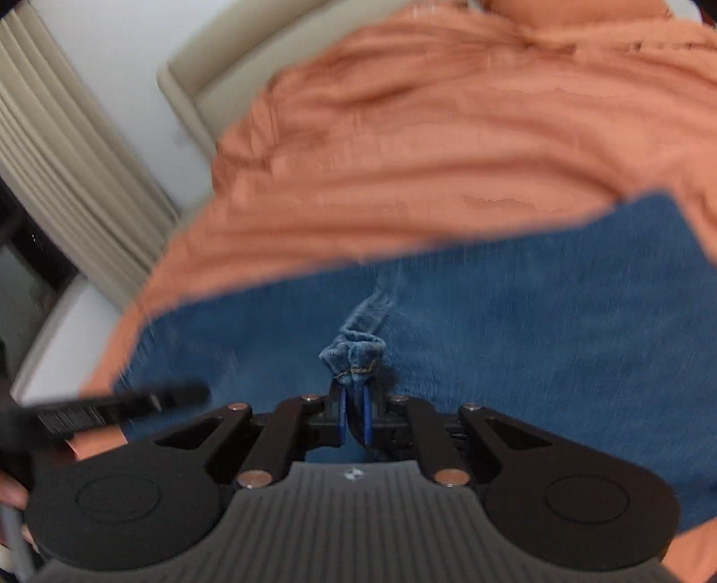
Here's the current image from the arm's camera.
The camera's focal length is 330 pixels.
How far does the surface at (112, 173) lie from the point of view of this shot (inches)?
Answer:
About 47.5in.
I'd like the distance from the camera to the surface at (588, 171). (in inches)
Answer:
About 8.9in.
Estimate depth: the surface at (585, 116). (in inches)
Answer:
About 10.8in.
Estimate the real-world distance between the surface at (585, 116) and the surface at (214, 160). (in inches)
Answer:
About 40.1in.
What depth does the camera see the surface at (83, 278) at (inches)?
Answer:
About 44.4in.
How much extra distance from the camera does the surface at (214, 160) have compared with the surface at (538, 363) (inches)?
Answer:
About 30.7in.
